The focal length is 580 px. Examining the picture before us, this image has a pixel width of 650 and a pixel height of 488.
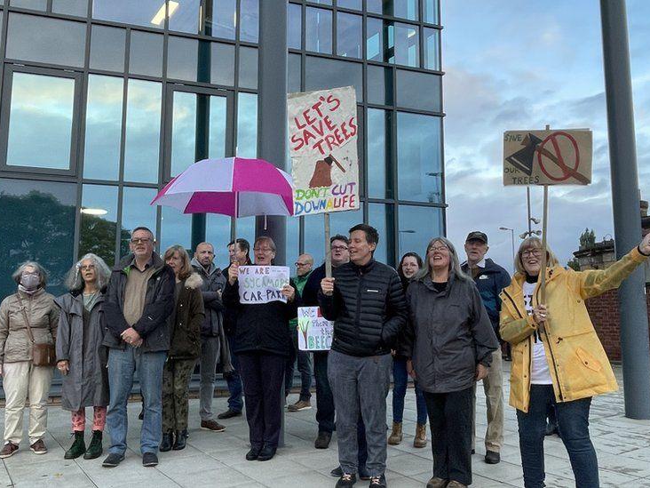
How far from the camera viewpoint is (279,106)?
6.38 metres

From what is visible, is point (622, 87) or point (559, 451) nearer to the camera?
point (559, 451)

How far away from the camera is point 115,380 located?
17.1 feet

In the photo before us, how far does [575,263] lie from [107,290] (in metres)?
31.7

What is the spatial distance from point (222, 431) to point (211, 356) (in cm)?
85

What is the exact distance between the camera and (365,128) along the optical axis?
1109 cm

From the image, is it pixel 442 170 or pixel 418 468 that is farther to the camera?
pixel 442 170

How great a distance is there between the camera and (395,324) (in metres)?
4.50

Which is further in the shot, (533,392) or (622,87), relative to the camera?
(622,87)

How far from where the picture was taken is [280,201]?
6.11 m

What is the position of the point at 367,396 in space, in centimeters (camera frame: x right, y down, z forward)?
(33, 119, 451)

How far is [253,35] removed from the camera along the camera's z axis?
10.7 metres

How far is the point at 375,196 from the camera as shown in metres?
11.0

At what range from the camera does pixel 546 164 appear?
4.51m

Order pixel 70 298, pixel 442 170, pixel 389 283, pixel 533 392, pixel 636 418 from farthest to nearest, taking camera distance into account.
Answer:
pixel 442 170
pixel 636 418
pixel 70 298
pixel 389 283
pixel 533 392

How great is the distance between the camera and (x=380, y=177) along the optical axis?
11.1 meters

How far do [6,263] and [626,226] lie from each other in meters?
8.85

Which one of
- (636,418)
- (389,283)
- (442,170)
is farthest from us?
(442,170)

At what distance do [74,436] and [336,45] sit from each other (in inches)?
327

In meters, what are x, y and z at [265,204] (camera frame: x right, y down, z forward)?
(-0.63, -0.42, 6.10)

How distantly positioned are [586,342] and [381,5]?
9.70m

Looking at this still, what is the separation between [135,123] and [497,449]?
7.63 m

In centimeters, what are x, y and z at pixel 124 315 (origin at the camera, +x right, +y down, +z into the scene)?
(-181, 64, 523)
